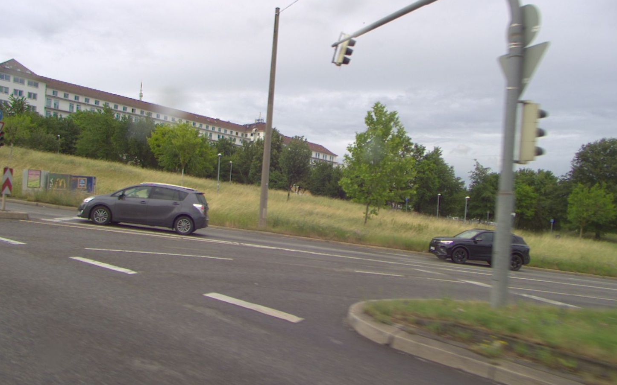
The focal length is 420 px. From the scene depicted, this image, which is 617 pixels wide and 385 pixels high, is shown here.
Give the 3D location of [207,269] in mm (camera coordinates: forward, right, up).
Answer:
(7924, -1941, -1402)

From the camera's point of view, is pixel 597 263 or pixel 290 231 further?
pixel 597 263

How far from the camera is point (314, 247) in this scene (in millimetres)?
17032

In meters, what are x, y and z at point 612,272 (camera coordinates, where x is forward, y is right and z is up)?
(23.53, 16.66, -4.23)

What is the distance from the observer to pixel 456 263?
19207 mm

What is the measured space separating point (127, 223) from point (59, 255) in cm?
704

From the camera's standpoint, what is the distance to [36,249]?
7.73m

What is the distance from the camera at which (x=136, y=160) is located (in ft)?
236

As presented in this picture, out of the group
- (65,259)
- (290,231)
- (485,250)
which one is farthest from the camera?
(290,231)

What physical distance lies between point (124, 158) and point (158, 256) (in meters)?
70.2

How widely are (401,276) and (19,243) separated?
27.7 feet

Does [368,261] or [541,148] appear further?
[368,261]

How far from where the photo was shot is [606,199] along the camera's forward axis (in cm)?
5043

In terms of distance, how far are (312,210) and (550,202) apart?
5162 centimetres

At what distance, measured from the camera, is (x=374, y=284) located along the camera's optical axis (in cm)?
858

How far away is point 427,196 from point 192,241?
54763mm

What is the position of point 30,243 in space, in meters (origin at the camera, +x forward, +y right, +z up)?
(8.32, -5.63, -0.99)

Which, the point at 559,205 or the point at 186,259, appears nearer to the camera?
the point at 186,259

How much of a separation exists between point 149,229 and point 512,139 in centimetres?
1245

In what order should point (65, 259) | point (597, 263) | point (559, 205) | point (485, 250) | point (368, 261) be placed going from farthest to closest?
1. point (559, 205)
2. point (597, 263)
3. point (485, 250)
4. point (368, 261)
5. point (65, 259)

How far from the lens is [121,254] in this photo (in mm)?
8363

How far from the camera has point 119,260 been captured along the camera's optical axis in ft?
25.2

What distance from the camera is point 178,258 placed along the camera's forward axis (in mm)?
8656
